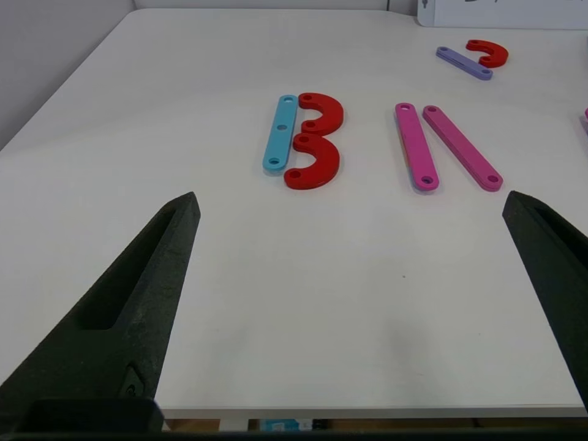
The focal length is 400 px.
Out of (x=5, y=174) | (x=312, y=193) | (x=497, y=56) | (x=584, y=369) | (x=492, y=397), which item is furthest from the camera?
(x=497, y=56)

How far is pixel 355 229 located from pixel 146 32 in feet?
1.510

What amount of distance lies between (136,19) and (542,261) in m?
0.653

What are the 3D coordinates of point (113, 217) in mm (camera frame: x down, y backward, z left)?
(-2, -312, 137)

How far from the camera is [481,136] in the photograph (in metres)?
0.353

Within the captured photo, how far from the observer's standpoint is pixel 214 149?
36.3cm

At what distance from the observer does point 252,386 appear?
0.714 ft

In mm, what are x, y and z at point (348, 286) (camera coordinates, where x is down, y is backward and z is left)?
(43, -256, -36)

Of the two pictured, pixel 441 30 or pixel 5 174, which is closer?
pixel 5 174

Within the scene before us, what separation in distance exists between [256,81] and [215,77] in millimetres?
50

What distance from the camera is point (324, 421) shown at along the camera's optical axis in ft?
0.678

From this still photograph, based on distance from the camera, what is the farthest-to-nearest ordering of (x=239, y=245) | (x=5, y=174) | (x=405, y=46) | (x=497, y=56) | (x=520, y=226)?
1. (x=405, y=46)
2. (x=497, y=56)
3. (x=5, y=174)
4. (x=239, y=245)
5. (x=520, y=226)

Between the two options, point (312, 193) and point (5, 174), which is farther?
point (5, 174)

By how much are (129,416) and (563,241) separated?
100 millimetres

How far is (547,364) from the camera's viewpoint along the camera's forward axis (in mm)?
211

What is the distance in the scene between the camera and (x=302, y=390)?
214mm

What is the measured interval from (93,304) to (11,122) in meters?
0.417

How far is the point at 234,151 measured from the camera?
360 mm

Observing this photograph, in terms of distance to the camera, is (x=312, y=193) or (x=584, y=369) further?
(x=312, y=193)

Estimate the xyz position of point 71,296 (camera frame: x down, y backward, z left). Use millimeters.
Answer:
(49, -265, 143)

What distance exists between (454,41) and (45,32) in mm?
478

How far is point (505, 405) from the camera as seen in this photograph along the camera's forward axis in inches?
7.86

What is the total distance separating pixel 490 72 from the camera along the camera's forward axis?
0.420 meters
